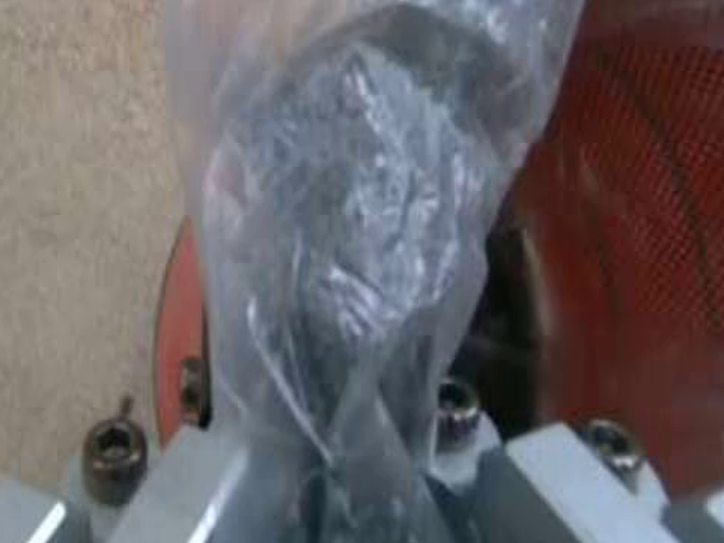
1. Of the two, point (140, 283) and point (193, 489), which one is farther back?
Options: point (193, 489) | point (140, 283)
point (140, 283)
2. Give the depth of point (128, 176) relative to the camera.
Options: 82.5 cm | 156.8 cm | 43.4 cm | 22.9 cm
43.4 cm
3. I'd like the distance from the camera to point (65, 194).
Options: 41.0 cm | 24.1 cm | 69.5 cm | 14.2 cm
41.0 cm
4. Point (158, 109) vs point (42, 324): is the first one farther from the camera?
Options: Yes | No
Yes
